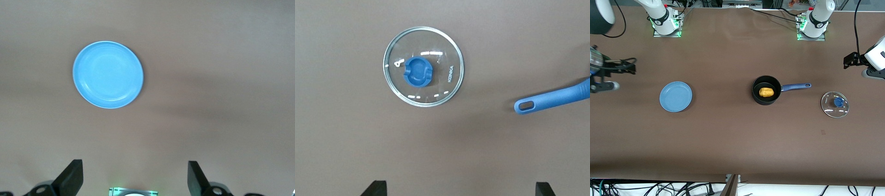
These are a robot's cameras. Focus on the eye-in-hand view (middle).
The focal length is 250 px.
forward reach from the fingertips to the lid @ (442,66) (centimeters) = 38.2
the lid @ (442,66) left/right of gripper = left
